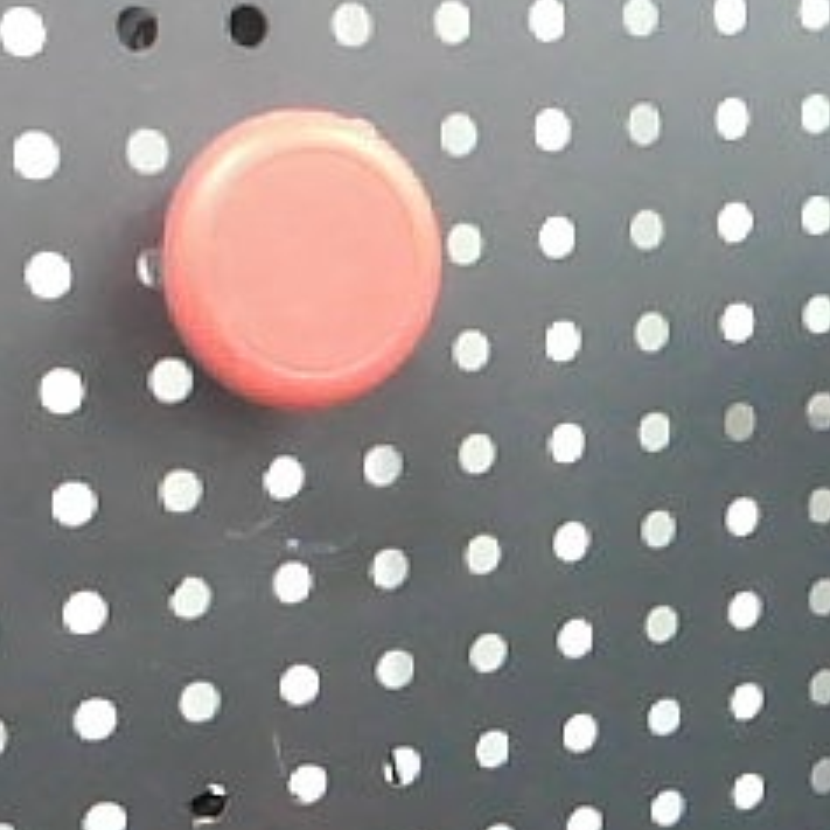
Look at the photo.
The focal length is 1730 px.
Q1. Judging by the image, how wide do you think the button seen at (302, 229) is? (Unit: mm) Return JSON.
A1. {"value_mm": 38}

